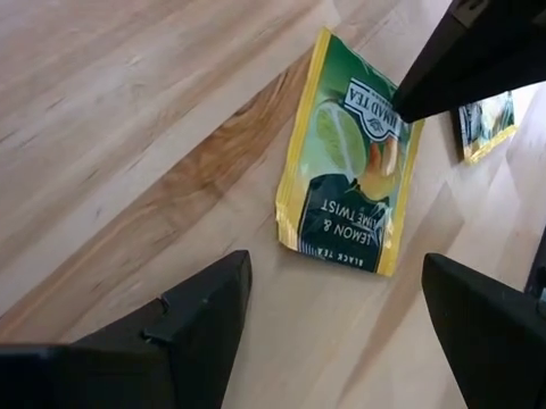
What's the z-distance of point [476, 322] from the camera? Tell me briefly. Looks like 7.5 centimetres.
Estimate how far from the lens point [200, 133] is. Tell me briefly. It's 9.3 centimetres away.
How far is point [299, 180] beyond point [16, 135] as seen from the camera? Tell me briefly. Looks like 3.3 centimetres.
Can you tell if point [396, 97] is more than 8 centimetres away from the camera? yes
Please report the distance between the lens and point [220, 259]. Tell me briefly. The depth is 9.8 centimetres.
need distance point [16, 135] to point [476, 322]
Tell me briefly. Approximately 9.8 centimetres.
What's the range from the camera to point [431, 281]? Tell me briefly. The camera is 9.6 centimetres from point [431, 281].
